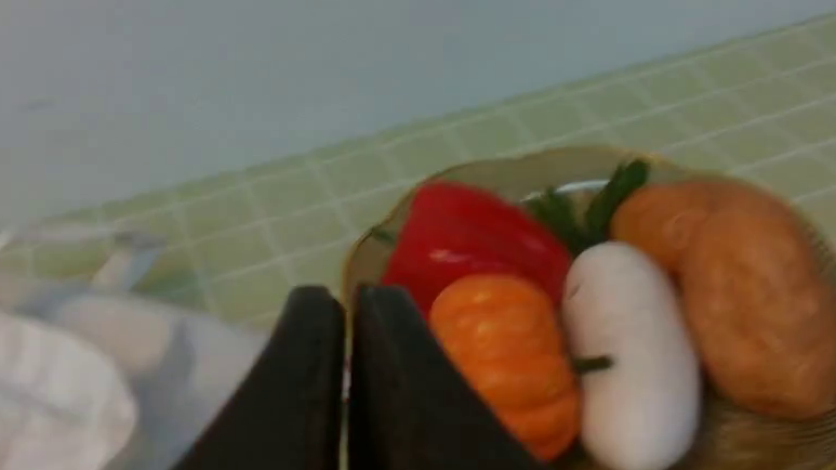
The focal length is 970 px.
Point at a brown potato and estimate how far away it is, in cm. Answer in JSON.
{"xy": [761, 311], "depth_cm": 41.0}
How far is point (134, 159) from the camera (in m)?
0.605
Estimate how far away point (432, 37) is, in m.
0.627
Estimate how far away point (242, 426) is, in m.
0.083
